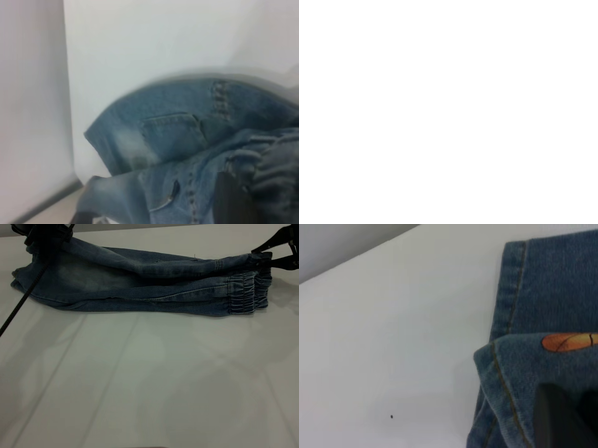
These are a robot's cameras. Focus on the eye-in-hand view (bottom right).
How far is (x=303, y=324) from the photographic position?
28.1 cm

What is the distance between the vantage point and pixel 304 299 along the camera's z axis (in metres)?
0.290

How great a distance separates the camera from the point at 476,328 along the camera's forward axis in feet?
0.679

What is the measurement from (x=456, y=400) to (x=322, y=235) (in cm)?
22.3

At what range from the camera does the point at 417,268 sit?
0.788ft

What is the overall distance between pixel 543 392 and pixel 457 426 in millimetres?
95

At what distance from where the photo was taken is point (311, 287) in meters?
0.289

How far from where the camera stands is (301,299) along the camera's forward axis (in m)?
0.291

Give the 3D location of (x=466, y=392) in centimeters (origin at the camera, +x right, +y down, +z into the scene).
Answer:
(1.0, 3.7, 20.1)

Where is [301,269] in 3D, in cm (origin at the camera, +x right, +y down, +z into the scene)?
(-17.2, -7.9, 33.0)

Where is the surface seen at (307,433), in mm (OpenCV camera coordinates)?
(-126, 82, 251)

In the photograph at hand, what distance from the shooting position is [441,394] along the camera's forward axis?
0.209 meters

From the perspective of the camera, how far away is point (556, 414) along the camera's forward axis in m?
0.099

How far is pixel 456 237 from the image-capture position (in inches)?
9.02
